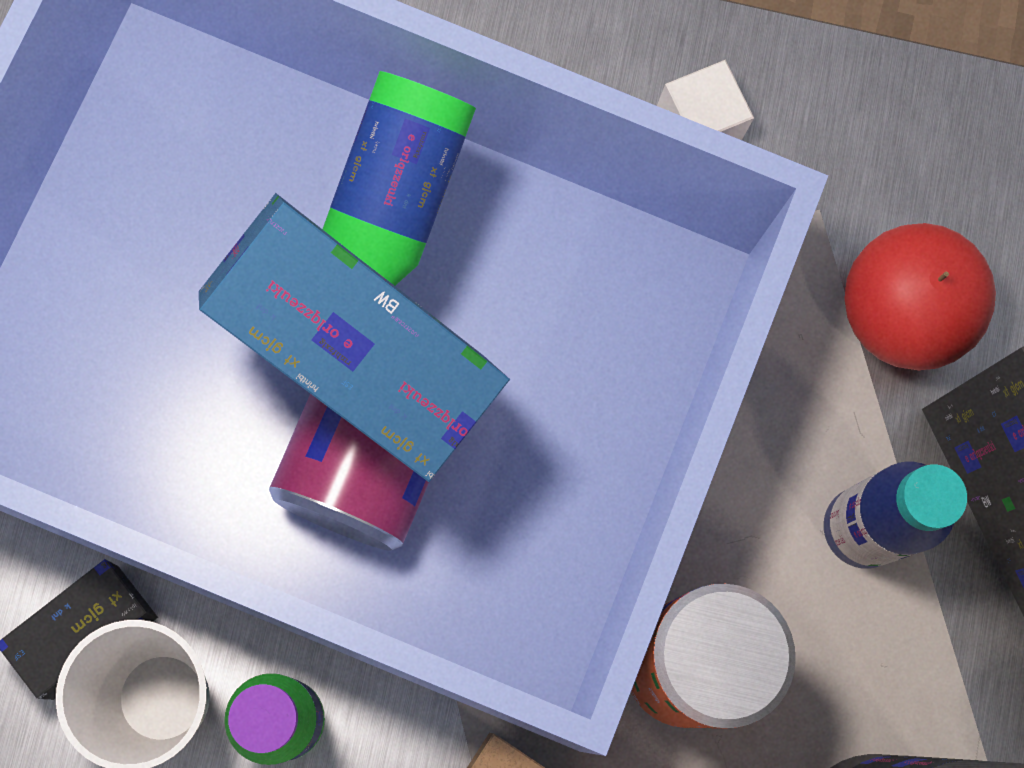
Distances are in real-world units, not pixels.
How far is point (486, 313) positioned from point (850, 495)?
219 millimetres

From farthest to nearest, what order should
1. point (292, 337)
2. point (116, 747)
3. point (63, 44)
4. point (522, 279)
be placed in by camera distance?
point (522, 279), point (63, 44), point (116, 747), point (292, 337)

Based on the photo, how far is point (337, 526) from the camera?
0.842 meters

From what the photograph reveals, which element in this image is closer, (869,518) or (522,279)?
(869,518)

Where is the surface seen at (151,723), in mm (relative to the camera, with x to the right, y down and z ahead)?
(-186, 175, 857)

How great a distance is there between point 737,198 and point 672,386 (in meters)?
0.115

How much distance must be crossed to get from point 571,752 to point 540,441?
0.165 m

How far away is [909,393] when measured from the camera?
920mm

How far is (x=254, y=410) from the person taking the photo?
893mm

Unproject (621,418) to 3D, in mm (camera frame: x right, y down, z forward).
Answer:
(60, 19, 904)

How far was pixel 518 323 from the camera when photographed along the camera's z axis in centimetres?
91.1

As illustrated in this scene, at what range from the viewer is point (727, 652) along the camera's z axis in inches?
30.05

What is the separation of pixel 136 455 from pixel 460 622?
0.637 ft

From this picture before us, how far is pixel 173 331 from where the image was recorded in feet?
2.951

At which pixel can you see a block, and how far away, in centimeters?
[709,100], 90.8 centimeters

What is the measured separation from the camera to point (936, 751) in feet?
2.890

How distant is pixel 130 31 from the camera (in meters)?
0.932

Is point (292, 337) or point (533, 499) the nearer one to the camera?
point (292, 337)

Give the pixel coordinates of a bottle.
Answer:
[894,514]
